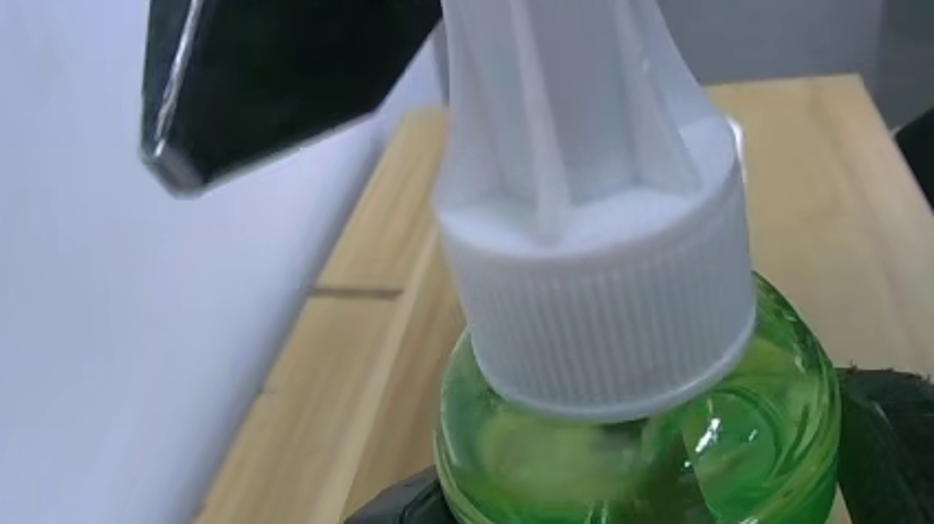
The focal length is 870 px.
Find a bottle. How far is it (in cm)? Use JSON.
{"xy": [637, 437], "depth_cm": 7.5}
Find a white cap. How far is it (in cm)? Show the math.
Location: (589, 190)
Edges: (447, 153), (730, 126)
Apparent span = sqrt((730 - 447)**2 + (153 - 126)**2) = 284 px
Actual span ~ 2.2 cm
Distance = focal length * actual span / apparent span = 870 * 2.2 / 284 = 6.7 cm
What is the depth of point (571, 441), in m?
0.076
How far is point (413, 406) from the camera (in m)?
0.362
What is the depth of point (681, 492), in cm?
7.6
